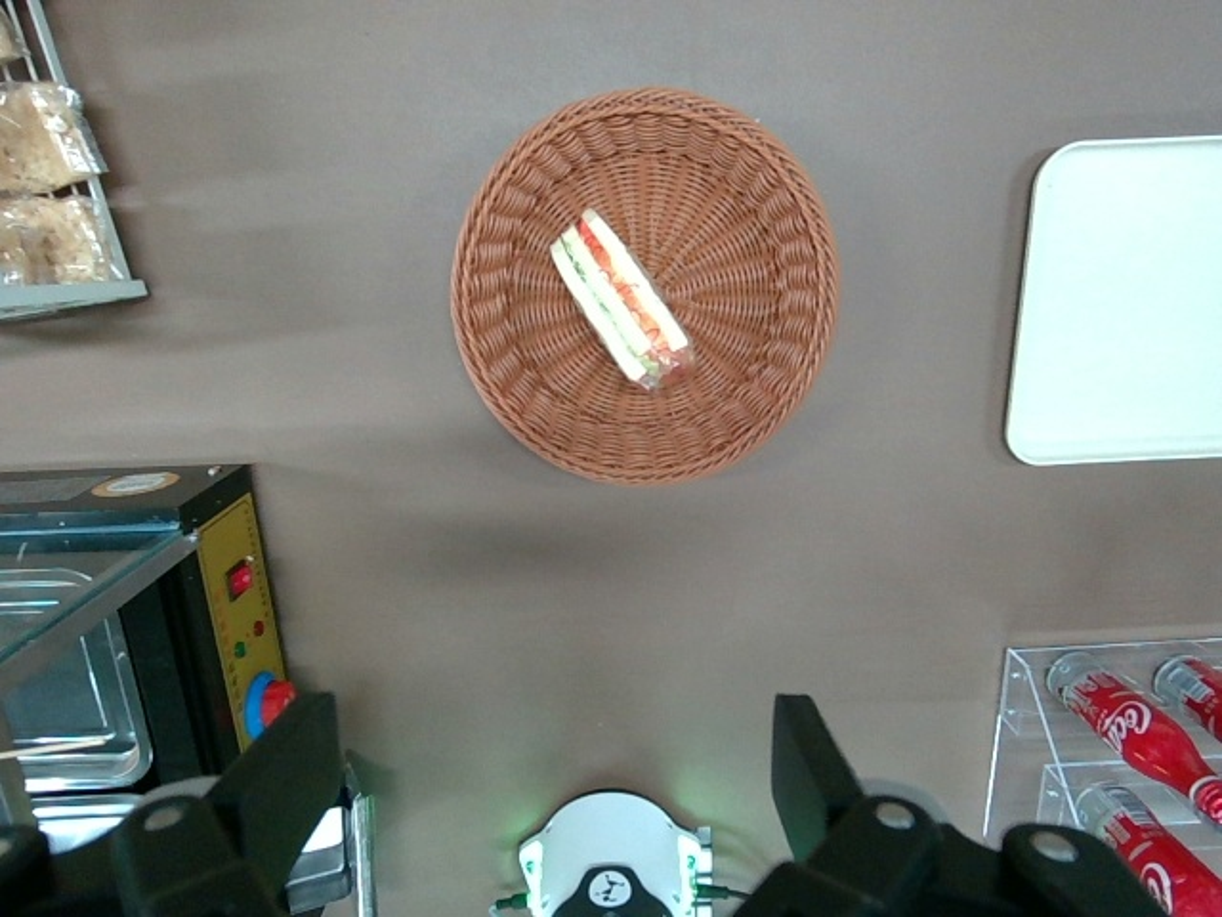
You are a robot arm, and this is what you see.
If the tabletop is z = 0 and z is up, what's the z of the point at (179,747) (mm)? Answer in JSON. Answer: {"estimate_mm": 139}
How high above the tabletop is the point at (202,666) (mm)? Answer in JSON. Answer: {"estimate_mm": 127}
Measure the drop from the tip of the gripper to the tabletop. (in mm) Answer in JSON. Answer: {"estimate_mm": 483}
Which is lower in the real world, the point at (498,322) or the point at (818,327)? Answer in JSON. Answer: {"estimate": "point at (498,322)"}
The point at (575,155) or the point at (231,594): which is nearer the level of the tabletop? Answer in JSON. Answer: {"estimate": "point at (575,155)"}
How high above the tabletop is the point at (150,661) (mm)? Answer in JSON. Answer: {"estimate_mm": 140}
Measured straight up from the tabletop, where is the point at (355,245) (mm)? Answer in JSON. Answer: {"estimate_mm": 0}
